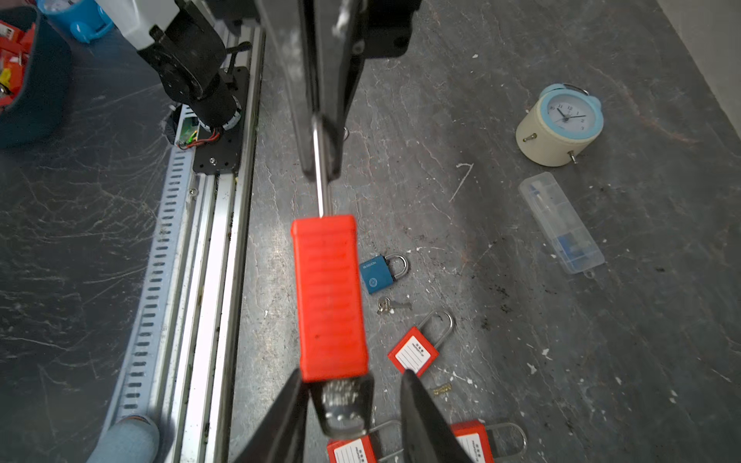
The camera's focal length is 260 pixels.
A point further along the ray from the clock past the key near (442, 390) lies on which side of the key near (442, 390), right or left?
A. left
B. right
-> A.
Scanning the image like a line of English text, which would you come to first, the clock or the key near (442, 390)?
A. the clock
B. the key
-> B.
